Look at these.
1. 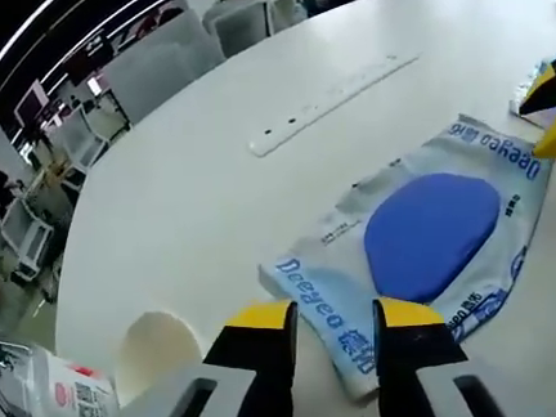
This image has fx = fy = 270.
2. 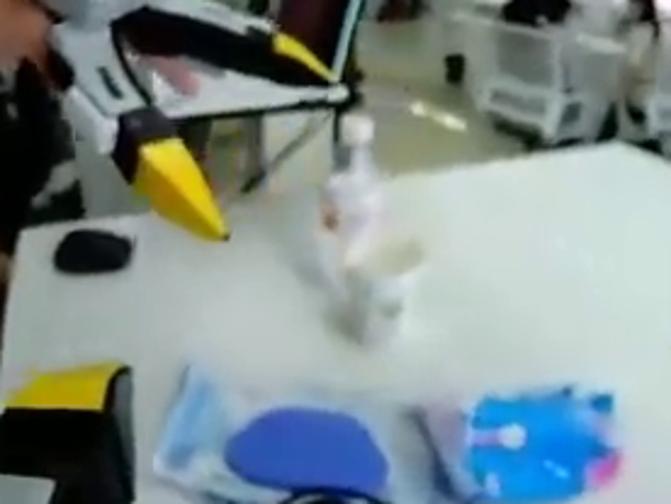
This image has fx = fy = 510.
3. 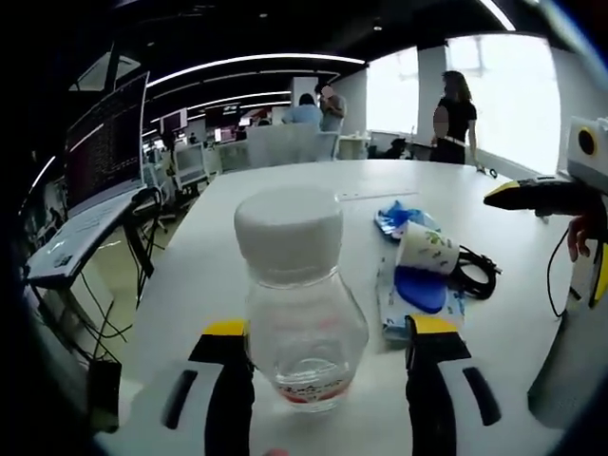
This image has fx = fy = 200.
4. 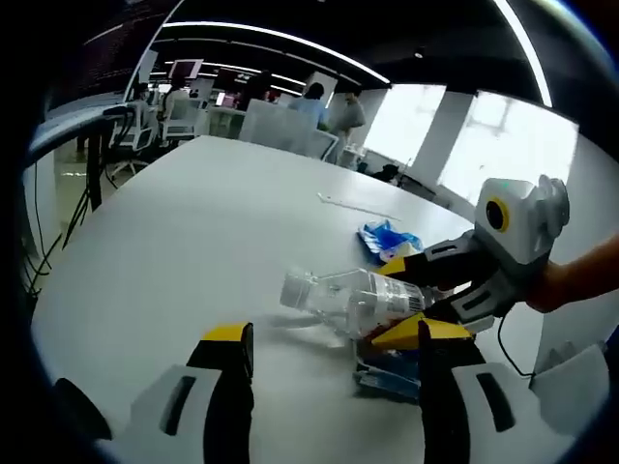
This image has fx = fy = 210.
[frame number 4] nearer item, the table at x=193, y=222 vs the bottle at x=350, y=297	The bottle.
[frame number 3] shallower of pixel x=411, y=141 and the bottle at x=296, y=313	The bottle at x=296, y=313.
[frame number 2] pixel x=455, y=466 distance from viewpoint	30.1 cm.
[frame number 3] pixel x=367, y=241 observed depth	36.3 cm.
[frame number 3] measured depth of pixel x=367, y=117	388.2 cm.
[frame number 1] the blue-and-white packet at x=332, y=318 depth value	14.7 cm.
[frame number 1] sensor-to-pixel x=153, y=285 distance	25.9 cm.
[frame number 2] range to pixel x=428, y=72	458.5 cm.
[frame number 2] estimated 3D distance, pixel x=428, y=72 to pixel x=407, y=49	36.6 cm.
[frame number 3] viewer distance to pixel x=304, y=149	125.4 cm.
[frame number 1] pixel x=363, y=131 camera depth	26.4 cm.
